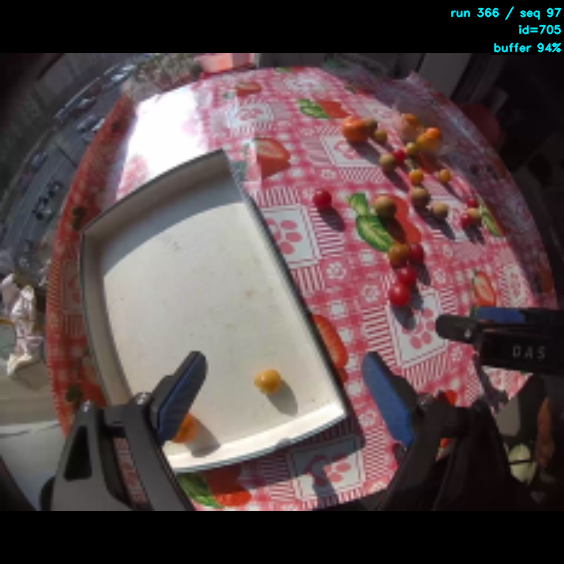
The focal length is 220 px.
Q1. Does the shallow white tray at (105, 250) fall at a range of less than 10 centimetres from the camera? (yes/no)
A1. No.

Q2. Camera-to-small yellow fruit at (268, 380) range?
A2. 16.6 centimetres.

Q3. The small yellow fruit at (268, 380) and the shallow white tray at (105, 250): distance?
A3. 25.3 centimetres.

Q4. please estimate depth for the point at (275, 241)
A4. 21.2 centimetres.

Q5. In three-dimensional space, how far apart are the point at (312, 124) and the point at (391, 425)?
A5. 36.2 centimetres.

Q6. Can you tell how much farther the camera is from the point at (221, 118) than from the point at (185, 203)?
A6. 4.5 centimetres.

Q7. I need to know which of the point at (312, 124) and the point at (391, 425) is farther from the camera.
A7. The point at (312, 124).

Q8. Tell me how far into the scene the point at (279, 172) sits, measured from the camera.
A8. 23.2 centimetres.

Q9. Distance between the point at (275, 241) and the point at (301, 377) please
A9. 13.2 centimetres.

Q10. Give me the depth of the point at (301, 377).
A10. 18.4 centimetres.

